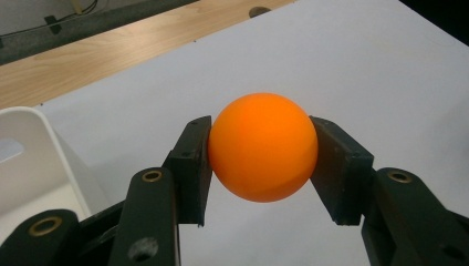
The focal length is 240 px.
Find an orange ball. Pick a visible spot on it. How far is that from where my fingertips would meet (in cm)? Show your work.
Where the fingertips would meet: at (255, 137), depth ≈ 11.2 cm
Orange ball: at (262, 139), depth ≈ 8.1 cm
Ahead = object depth − fingertip depth = 8.1 − 11.2 = -3.1 cm
Right of the fingertips ≈ 0.0 cm
Down from the fingertips ≈ 0.0 cm
Total distance = √(ahead² + right² + down²) = √((-3.1)² + 0.0² + 0.0²) = 3.1 cm
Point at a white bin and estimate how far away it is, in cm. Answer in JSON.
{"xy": [48, 182], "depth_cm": 21.3}
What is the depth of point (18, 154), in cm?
18.1
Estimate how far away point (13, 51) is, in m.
1.218
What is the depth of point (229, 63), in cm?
32.9
